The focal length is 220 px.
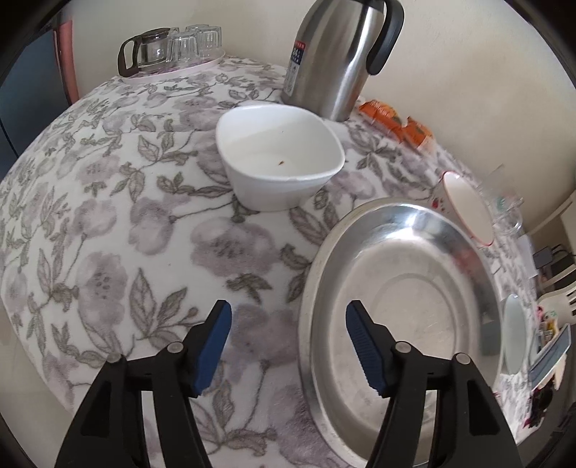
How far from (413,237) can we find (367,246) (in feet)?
0.188

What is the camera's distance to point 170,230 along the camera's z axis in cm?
18.0

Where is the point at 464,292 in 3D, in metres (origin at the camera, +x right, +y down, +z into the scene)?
(0.190, 0.048, 0.177)

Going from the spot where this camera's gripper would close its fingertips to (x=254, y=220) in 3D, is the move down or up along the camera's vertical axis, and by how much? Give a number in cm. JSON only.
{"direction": "up", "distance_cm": 6.0}

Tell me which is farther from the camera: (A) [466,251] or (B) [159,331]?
(A) [466,251]

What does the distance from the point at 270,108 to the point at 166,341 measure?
0.234 meters

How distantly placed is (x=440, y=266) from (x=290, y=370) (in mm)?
176

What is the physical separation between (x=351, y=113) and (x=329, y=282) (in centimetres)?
35.2

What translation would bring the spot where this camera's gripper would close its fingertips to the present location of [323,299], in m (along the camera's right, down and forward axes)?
(0.025, 0.000, 0.013)

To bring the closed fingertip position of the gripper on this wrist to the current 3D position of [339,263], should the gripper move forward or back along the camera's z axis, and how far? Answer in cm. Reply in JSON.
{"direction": "forward", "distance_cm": 2.6}

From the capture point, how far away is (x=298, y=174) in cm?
23.6

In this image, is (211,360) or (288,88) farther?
(288,88)

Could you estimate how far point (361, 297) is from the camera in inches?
6.38

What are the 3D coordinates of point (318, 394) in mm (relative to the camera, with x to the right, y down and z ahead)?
(16, 76, 96)

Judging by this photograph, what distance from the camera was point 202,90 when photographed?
11.59 inches

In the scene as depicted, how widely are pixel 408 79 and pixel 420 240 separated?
1.401ft

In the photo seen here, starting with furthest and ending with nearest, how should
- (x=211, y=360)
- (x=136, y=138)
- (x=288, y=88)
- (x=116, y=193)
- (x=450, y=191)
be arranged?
(x=288, y=88) → (x=450, y=191) → (x=136, y=138) → (x=116, y=193) → (x=211, y=360)

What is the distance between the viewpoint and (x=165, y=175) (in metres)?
0.203

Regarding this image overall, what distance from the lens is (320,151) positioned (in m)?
0.204

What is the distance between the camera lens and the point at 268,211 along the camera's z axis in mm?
208

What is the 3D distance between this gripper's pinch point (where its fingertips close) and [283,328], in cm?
4.5

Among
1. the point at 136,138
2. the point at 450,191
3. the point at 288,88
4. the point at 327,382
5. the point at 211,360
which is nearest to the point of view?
the point at 211,360

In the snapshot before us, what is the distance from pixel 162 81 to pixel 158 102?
0.113 metres

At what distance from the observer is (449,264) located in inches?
7.39

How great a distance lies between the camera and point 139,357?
0.128m

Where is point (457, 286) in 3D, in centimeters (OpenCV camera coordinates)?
(18.0, 4.1, 18.1)

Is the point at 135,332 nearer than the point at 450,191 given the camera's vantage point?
Yes
